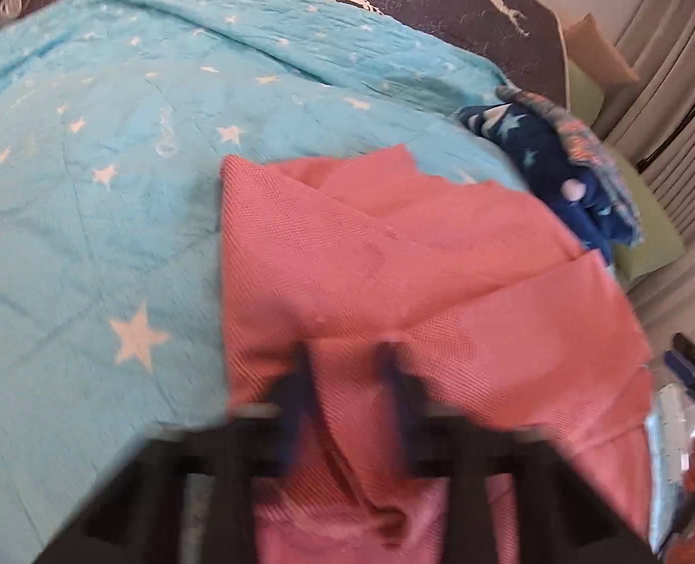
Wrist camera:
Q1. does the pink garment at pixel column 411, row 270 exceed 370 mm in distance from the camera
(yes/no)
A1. No

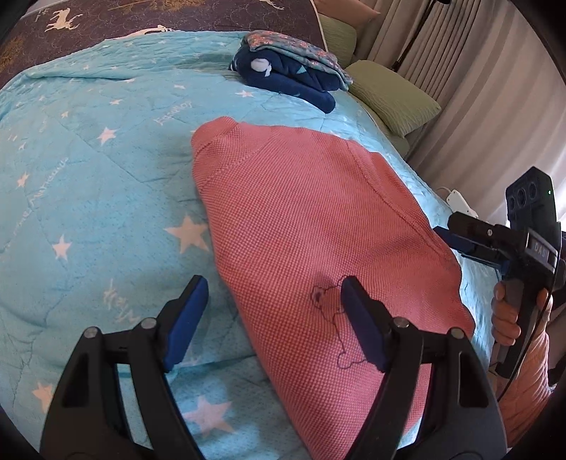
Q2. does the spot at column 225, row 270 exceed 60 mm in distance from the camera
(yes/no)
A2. Yes

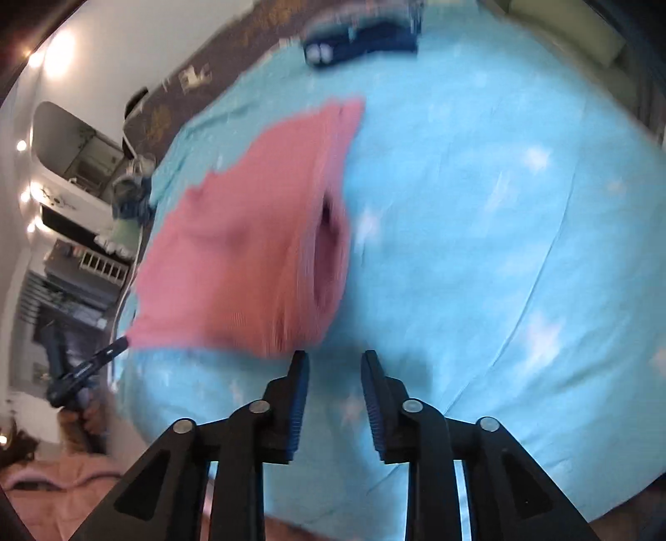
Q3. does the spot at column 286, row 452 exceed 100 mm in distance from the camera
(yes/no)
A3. No

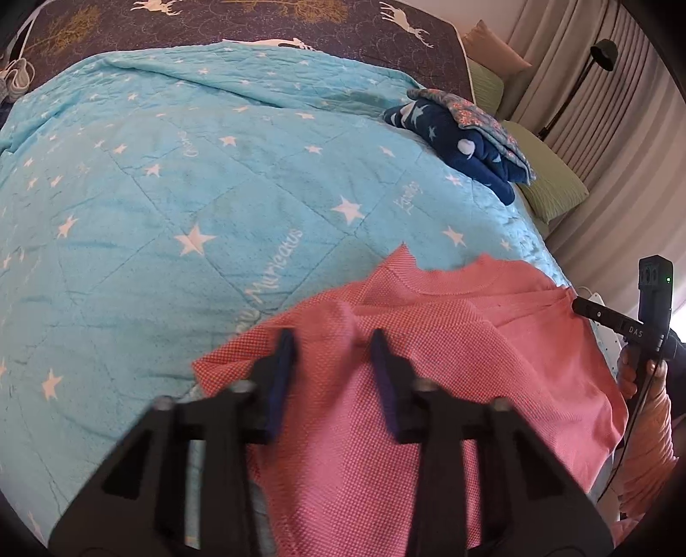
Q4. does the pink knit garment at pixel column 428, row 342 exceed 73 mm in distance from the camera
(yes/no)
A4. Yes

